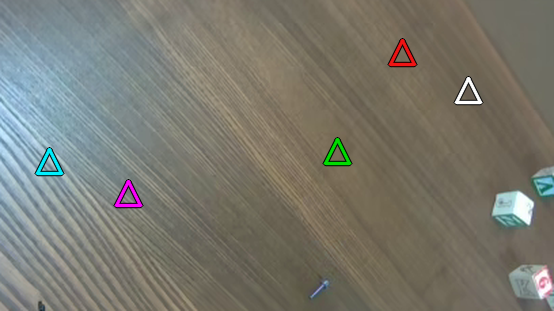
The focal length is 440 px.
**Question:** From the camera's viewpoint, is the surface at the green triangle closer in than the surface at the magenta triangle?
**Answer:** no

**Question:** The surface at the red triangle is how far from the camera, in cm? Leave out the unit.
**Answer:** 51.1

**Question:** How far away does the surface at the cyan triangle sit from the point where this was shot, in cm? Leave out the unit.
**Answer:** 31.5

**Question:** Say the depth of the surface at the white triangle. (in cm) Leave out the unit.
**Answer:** 55.0

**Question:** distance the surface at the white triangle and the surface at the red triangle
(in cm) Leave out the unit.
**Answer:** 10.7

